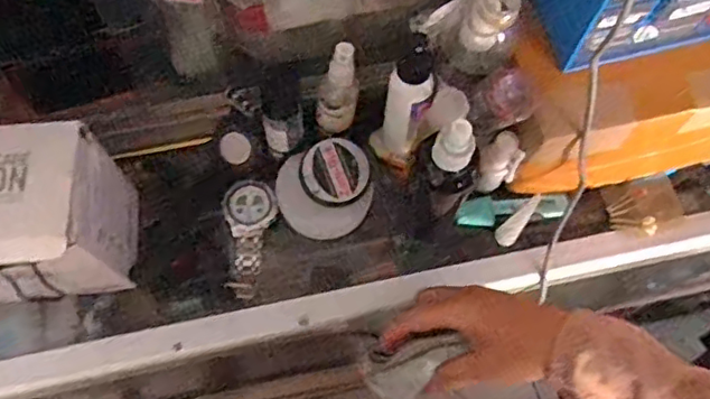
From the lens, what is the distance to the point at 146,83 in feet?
1.899

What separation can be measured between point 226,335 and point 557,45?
35.0 cm

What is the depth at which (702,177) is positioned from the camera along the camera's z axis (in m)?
0.629

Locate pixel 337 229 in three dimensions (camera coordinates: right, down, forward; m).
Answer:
(-0.015, 0.026, 0.579)

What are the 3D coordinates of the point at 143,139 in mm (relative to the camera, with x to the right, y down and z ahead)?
(-191, -54, 597)

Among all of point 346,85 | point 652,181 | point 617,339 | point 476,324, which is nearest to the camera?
point 617,339

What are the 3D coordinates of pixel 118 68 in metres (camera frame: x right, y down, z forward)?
(-0.204, -0.112, 0.568)

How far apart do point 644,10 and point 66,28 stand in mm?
446

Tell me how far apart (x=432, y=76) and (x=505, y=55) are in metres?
0.065

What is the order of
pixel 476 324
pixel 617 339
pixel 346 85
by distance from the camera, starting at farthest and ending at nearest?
pixel 346 85
pixel 476 324
pixel 617 339

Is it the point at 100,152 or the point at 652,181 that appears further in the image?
the point at 652,181

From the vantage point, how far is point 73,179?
1.439 feet

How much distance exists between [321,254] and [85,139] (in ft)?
1.071

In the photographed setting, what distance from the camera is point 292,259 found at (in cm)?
74.6

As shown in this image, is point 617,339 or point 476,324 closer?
point 617,339

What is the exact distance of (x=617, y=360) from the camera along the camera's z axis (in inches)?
16.65

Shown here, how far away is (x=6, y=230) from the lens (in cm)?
41.3

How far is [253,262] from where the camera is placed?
0.567 meters

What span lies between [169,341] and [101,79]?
23.2 cm

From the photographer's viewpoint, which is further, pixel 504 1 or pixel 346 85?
pixel 346 85

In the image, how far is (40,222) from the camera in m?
0.417

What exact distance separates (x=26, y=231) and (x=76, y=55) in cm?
20.2

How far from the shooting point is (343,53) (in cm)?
51.9
